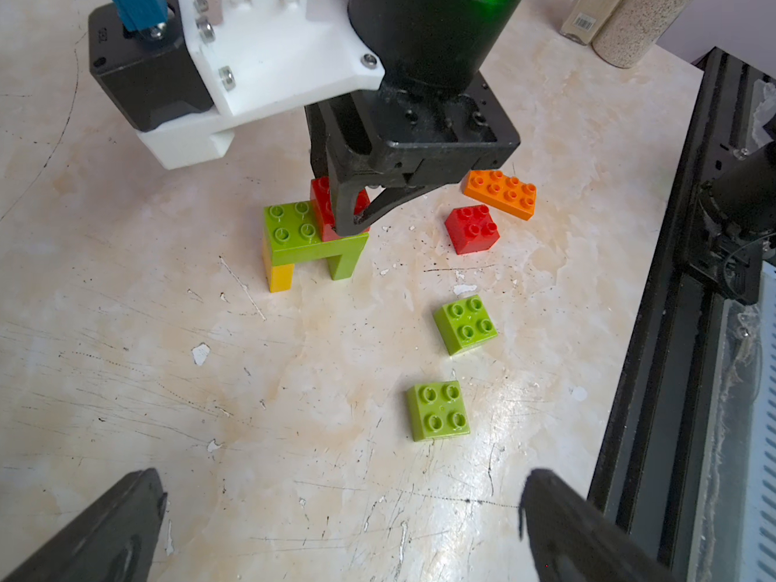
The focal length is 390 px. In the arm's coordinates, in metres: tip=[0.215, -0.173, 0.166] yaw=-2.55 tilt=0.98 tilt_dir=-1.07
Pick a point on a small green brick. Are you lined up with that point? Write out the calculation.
Small green brick: pixel (437, 412)
Going straight down, the gripper lands at: (299, 498)
Offset right in the picture: about 0.085 m
Offset up in the picture: about 0.045 m
Picture right, in the arm's axes = (cos(yaw), sin(yaw)) = (cos(-2.55), sin(-2.55)) = (-0.830, -0.558)
Picture up, in the arm's axes = (-sin(yaw), cos(yaw)) = (0.558, -0.830)
Move = offset right * picture right + offset up * picture up = 0.085 * (-0.830, -0.558) + 0.045 * (0.558, -0.830) = (-0.045, -0.085) m
Target = tip + move = (0.215, -0.173) + (-0.045, -0.085) = (0.170, -0.258) m
Distance to move = sqrt((-0.045)^2 + (-0.085)^2) = 0.096 m
Lined up (within 0.02 m)? 0.096 >= 0.02, so no
